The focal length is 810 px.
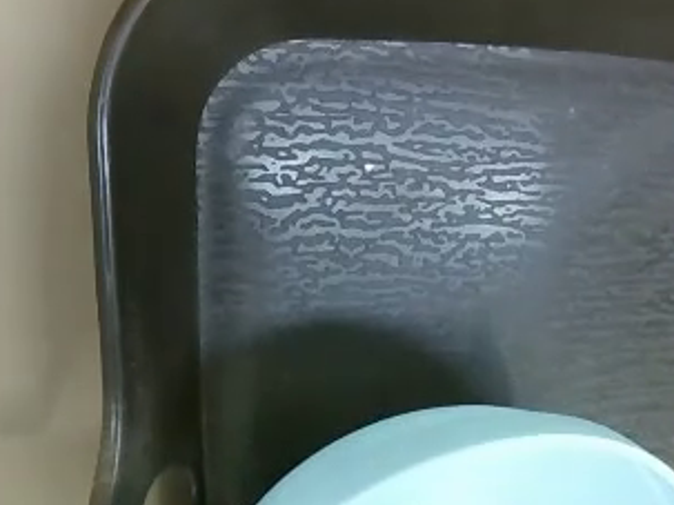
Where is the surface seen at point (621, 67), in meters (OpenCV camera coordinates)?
(0.067, -0.043, 0.178)

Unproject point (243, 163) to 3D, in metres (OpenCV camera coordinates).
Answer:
(-0.018, -0.018, 0.157)

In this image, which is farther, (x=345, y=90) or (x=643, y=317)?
(x=643, y=317)

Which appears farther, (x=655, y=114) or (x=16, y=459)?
(x=655, y=114)

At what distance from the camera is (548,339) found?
0.615 feet

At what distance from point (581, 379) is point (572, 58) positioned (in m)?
0.08

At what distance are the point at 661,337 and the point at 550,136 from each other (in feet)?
0.22

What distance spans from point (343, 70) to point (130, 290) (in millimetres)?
60

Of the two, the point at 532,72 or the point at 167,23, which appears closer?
the point at 167,23

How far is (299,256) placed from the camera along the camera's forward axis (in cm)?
16.4

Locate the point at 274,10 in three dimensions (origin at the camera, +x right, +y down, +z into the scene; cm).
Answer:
(-1.1, -4.5, 14.5)

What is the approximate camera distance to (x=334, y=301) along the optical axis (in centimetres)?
16.9

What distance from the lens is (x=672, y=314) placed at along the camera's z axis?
0.20m

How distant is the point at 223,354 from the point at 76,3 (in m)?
0.08

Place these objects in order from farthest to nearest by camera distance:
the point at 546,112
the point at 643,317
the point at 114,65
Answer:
the point at 643,317
the point at 546,112
the point at 114,65

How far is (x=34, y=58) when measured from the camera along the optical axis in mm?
145

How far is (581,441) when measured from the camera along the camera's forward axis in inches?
5.89

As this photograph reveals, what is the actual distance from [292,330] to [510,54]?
2.96 inches

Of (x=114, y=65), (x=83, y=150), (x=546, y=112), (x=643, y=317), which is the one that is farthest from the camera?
(x=643, y=317)

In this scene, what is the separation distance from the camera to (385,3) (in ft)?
0.49

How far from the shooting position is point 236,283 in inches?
6.41

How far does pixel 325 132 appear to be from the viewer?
0.523 ft

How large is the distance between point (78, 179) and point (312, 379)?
0.07 metres
